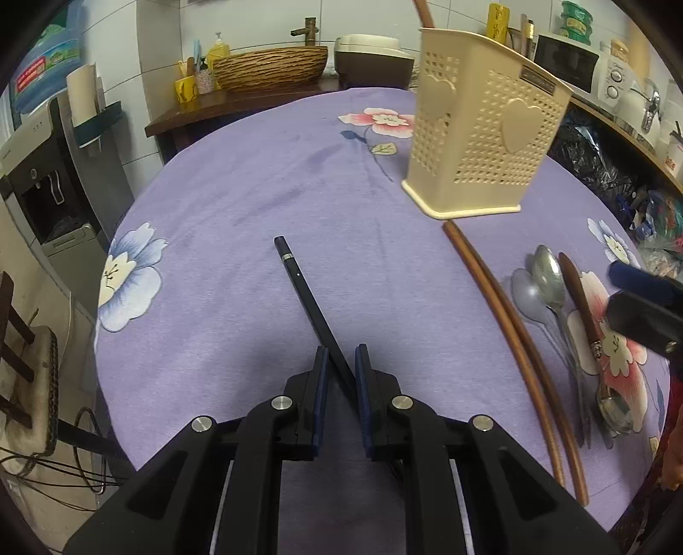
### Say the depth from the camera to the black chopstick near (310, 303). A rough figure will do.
~0.15 m

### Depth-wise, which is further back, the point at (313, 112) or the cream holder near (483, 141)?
The point at (313, 112)

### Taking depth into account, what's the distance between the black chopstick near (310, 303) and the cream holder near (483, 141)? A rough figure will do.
~0.17 m

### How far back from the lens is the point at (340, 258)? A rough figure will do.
~0.17 m

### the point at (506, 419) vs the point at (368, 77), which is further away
The point at (368, 77)

